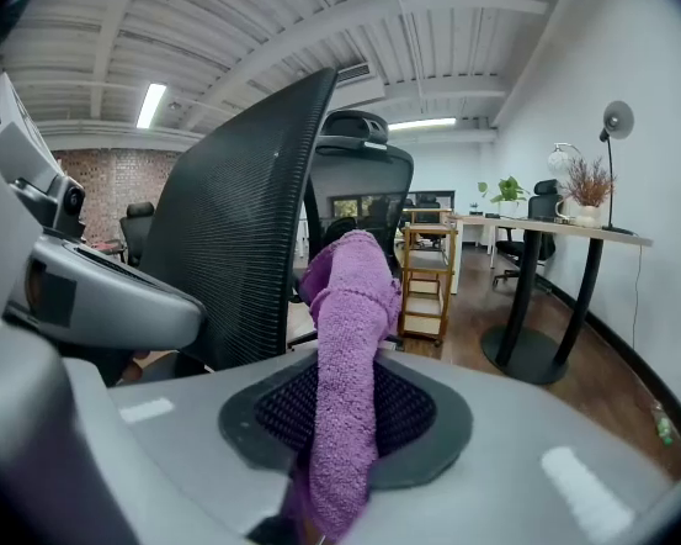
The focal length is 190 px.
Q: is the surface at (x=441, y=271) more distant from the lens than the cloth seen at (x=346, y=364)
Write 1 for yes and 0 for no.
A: 1
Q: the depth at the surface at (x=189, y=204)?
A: roughly 259 millimetres
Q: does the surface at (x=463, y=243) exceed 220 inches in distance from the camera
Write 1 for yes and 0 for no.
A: 0
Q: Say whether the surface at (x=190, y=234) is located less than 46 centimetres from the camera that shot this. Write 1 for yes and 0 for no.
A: 1
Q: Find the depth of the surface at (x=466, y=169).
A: roughly 3321 millimetres
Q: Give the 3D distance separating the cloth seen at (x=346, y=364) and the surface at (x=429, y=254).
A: roughly 1445 millimetres
